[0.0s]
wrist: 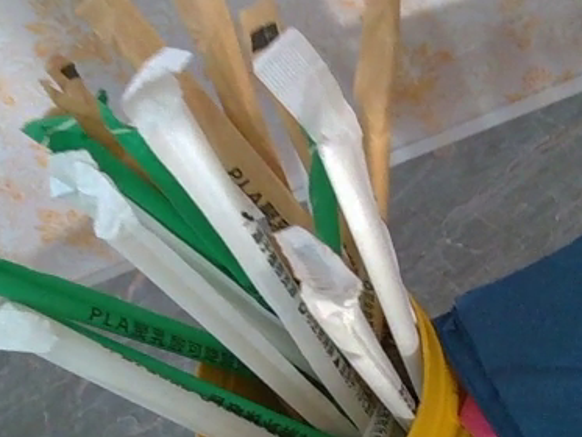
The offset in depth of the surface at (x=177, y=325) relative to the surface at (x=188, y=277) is 4 cm.
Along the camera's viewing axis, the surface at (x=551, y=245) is 30 cm out.
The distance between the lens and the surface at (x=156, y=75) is 13 cm.
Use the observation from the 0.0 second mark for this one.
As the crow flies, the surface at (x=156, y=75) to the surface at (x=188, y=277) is 7 cm.
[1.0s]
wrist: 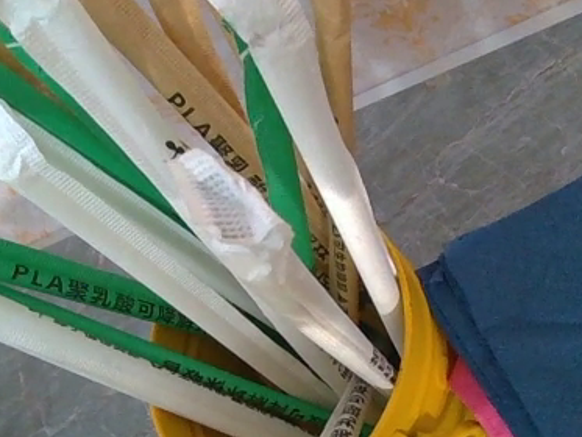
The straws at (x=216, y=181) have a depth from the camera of 7 cm.
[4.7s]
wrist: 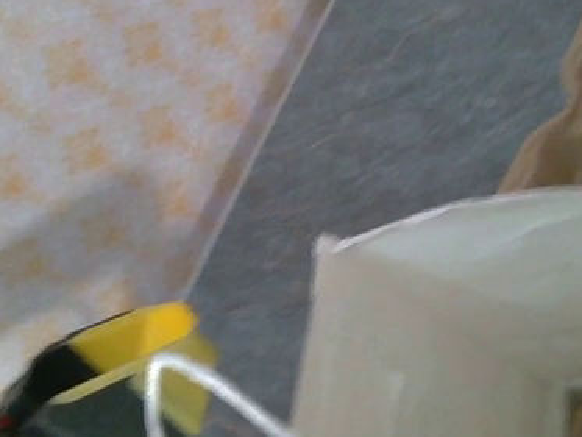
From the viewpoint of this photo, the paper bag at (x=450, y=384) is 25 cm away.
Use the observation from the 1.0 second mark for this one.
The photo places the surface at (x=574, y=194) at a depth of 18 cm.
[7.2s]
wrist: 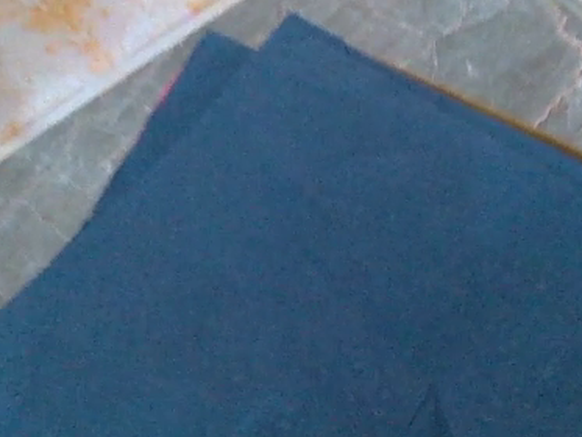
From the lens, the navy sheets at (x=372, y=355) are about 13 cm away.
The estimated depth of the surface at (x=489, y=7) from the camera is 25 cm.
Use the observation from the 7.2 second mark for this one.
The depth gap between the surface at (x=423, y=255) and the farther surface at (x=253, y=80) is 3 cm.
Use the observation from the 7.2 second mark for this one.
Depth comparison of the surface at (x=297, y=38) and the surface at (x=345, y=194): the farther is the surface at (x=297, y=38).
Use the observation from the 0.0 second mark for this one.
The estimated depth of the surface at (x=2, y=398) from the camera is 49 cm.
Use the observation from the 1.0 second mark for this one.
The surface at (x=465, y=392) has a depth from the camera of 17 cm.
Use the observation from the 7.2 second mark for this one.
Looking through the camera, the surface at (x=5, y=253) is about 26 cm away.
